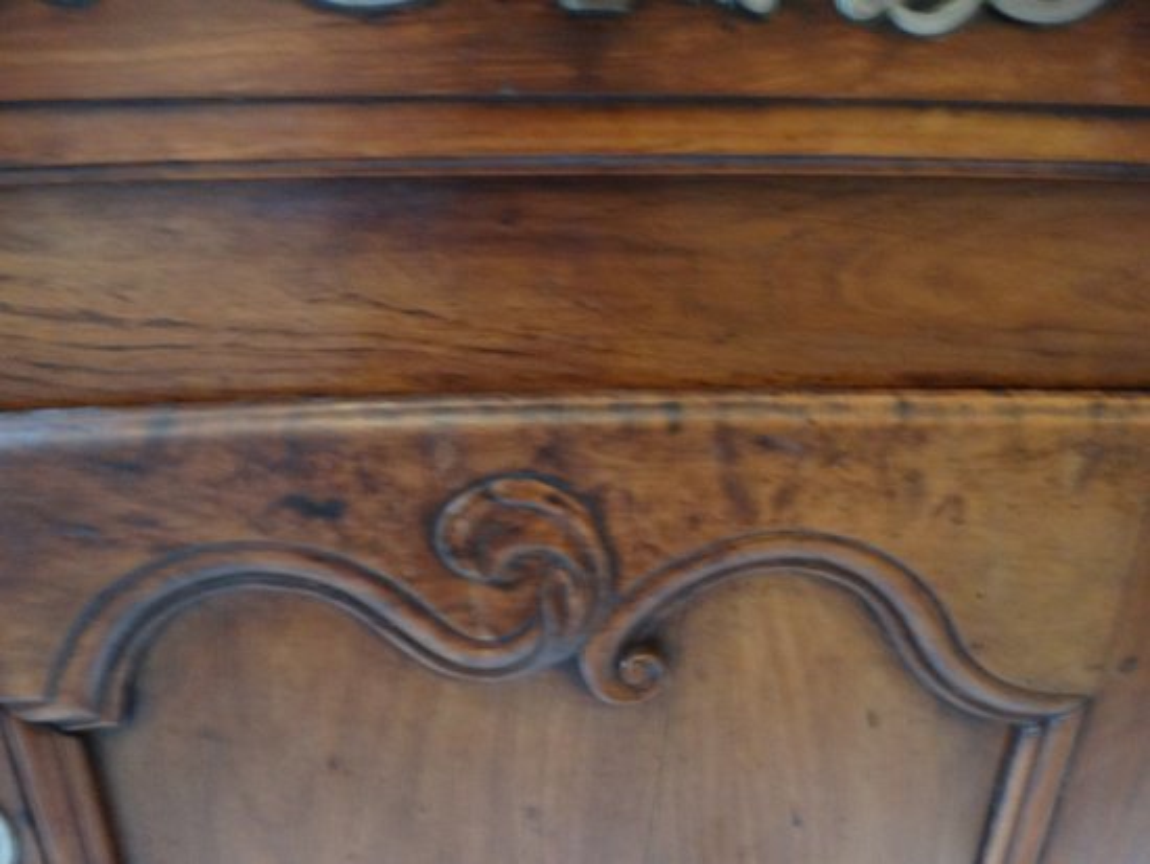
Not the pixel distance, the real one: how far is the carved spiral volute near column 530, row 551 from the curved molding profile near column 530, row 599? I need it in mm. Answer in a sentence. -> It's about 19 mm.
Give an estimate of the distance between the spot at pixel column 327, row 459 and the spot at pixel column 247, row 306. I need it in mm. Tell me briefly. -> Estimated: 56 mm.
Report the point-to-point distance between the spot at pixel column 858, row 588 and the spot at pixel column 1098, row 325. I need it in mm. Answer in a sentence. -> They're about 123 mm apart.
Is the curved molding profile near column 530, row 599 less than 790 mm away from where the picture was taken? (Y/N) -> Y
